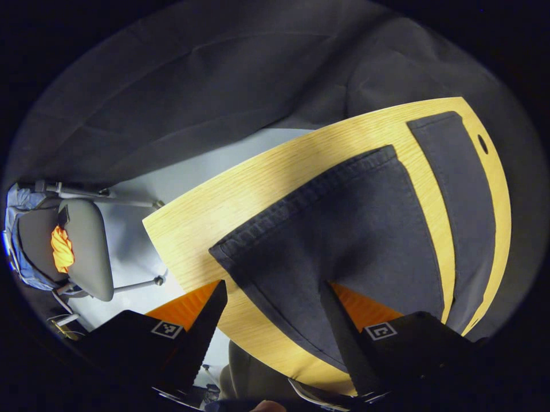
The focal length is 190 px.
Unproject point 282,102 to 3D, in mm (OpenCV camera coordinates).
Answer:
(29, -475, 629)

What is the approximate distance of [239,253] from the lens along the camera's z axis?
0.144 m

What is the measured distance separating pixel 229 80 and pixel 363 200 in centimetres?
53.3

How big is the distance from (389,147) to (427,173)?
7.7 cm

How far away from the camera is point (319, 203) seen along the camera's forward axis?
0.494ft

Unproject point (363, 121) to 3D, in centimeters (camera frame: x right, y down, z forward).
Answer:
(9.6, -10.6, 16.4)

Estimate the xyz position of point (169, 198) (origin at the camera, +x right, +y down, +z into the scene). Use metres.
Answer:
(-0.602, -0.054, 0.929)

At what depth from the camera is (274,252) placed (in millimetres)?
146

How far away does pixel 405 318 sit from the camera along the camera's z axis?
6.2 cm

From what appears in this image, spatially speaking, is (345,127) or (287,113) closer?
(345,127)

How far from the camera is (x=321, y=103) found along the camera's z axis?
0.720m

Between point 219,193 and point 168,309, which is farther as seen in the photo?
point 219,193

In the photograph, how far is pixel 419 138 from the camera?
16.6 cm

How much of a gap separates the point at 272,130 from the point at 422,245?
968mm

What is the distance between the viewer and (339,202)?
0.152 m

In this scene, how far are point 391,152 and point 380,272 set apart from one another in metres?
0.141

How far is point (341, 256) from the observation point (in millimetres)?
150

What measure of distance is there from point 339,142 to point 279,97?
23.23 inches

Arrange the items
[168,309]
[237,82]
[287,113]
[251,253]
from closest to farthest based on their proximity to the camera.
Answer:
[168,309]
[251,253]
[237,82]
[287,113]

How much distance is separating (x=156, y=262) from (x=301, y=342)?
1114mm

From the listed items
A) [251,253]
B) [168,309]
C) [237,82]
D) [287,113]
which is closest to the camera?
[168,309]

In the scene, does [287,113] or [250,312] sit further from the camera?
[287,113]

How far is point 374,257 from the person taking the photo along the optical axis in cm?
15.2
